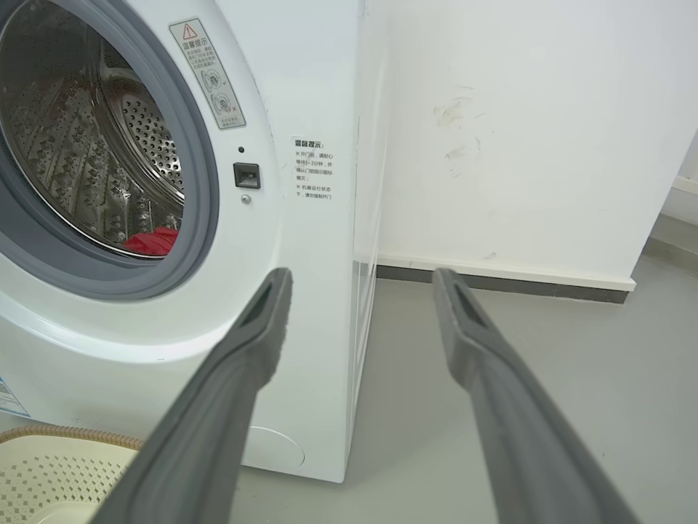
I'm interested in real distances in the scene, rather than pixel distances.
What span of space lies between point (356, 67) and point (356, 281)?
0.647ft

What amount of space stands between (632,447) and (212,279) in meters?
0.73

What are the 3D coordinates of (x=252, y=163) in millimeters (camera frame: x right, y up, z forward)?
(-83, 85, 309)

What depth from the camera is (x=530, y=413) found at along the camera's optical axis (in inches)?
2.60

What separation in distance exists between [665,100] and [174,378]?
1.02 m

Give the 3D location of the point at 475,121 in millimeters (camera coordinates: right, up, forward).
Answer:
(283, 315, 786)

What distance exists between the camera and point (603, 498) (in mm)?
52

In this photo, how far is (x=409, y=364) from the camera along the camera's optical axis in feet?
2.48

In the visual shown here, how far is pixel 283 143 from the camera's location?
275 mm

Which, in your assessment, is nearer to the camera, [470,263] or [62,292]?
[62,292]

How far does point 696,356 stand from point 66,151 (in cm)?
133.8

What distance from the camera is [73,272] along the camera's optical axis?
42.4cm

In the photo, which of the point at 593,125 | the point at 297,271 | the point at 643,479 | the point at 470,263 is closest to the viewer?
the point at 297,271

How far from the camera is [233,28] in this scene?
0.788 feet

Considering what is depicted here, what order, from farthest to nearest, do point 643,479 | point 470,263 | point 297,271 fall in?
point 470,263 → point 643,479 → point 297,271

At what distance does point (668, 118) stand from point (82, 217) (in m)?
1.14

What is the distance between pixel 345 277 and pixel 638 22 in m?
0.79

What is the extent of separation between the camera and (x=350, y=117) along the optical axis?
10.19 inches

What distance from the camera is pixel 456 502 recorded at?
52.5cm

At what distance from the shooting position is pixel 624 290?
90.1 centimetres

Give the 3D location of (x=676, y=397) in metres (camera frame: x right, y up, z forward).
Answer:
(0.653, -0.271, 0.678)

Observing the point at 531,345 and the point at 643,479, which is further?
the point at 531,345

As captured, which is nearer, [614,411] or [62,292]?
[62,292]
